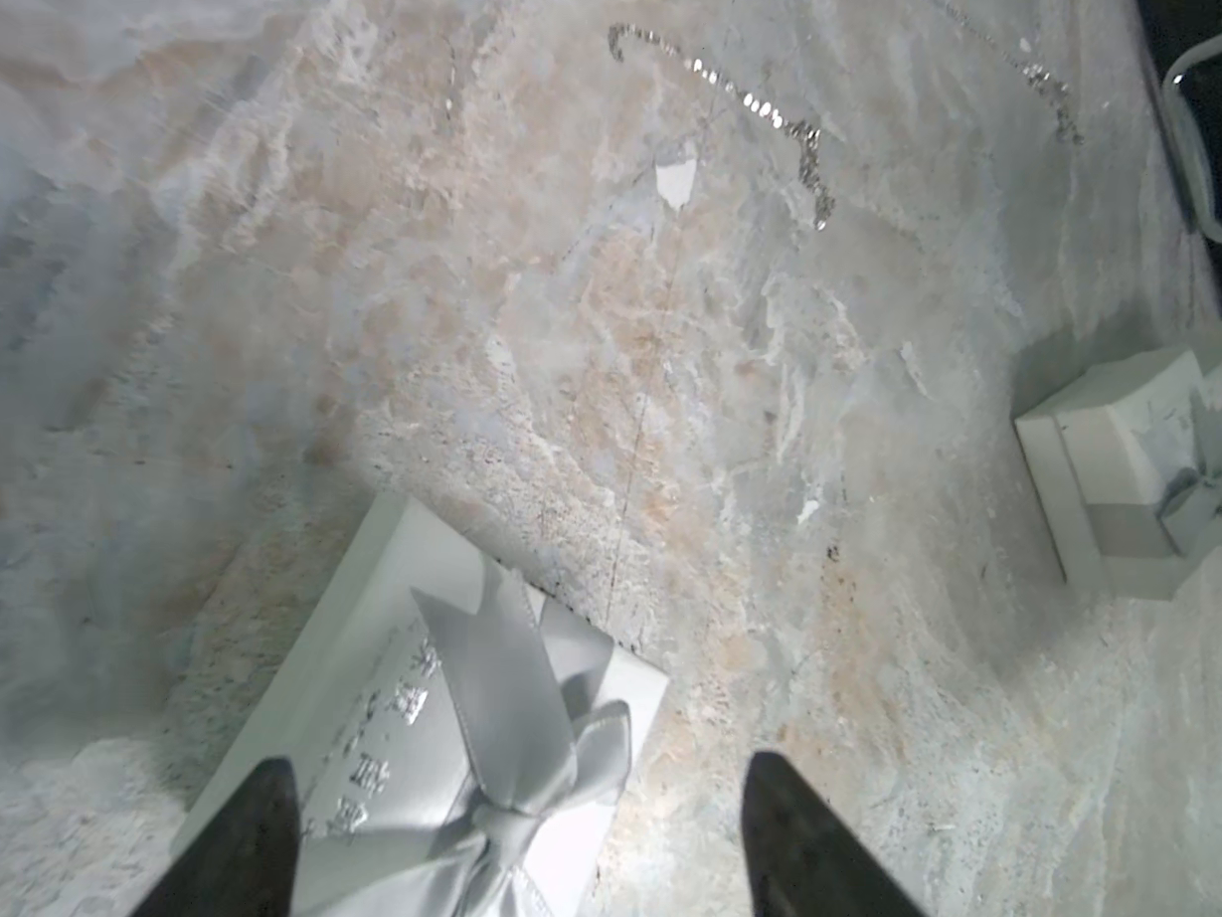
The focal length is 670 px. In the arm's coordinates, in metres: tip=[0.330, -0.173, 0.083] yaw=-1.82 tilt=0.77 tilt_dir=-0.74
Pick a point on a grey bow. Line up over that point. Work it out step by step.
Grey bow: at (507, 824)
Going straight down, the gripper lands at: (441, 715)
Error right in the image: about 0.013 m
Error up in the image: about -0.018 m
Image right, in the arm's axes = (cos(yaw), sin(yaw)) = (cos(-1.82), sin(-1.82)) = (-0.247, -0.969)
Image up, in the arm's axes = (-sin(yaw), cos(yaw)) = (0.969, -0.247)
Move = error right * image right + error up * image up = 0.013 * (-0.247, -0.969) + (-0.018) * (0.969, -0.247) = (-0.021, -0.008) m
New position = tip + move = (0.330, -0.173) + (-0.021, -0.008) = (0.309, -0.181) m
Length of the move = sqrt((-0.021)^2 + (-0.008)^2) = 0.022 m
Lined up before moving (within 0.02 m)? 0.022 >= 0.02, so no
